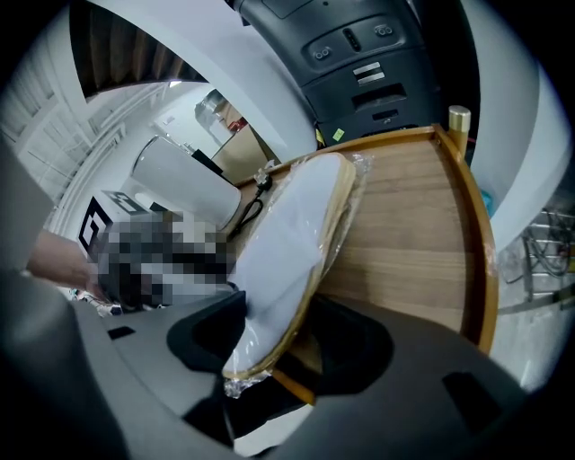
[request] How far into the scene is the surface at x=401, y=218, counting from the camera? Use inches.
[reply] 3.9 inches.
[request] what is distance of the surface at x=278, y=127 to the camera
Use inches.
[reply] 20.9 inches.
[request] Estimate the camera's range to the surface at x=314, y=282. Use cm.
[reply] 9.0 centimetres.
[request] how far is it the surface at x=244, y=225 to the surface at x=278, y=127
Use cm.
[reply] 53.3 centimetres.
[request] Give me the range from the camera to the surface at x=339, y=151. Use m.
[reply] 0.179 metres.
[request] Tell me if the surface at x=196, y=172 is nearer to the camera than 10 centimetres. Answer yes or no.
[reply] No.
